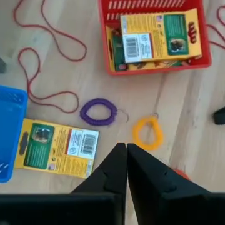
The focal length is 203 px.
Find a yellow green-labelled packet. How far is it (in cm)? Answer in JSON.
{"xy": [56, 149], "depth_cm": 29.2}
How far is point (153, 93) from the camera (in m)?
0.331
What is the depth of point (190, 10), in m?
0.296
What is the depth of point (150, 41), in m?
0.296
